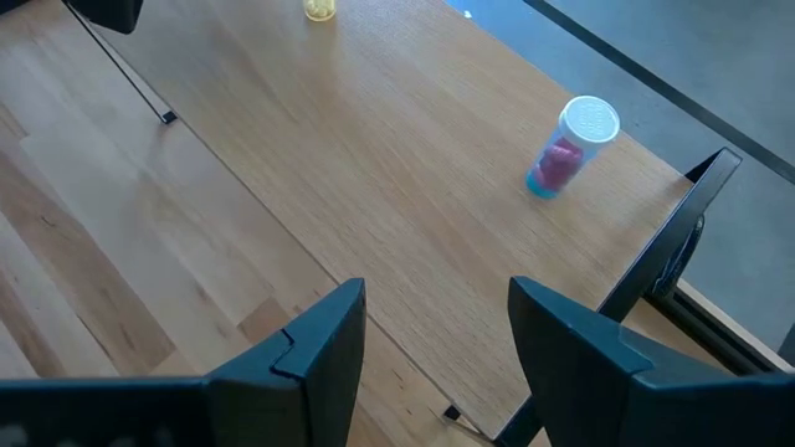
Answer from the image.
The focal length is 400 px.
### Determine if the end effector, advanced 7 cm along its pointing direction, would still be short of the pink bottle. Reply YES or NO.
YES.

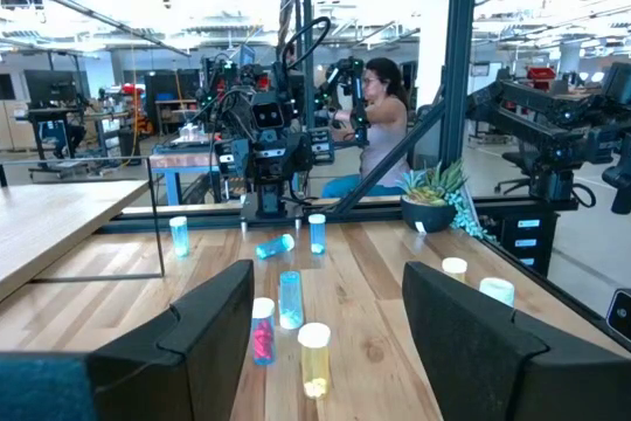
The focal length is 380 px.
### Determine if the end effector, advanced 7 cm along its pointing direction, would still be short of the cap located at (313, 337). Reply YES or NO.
YES.

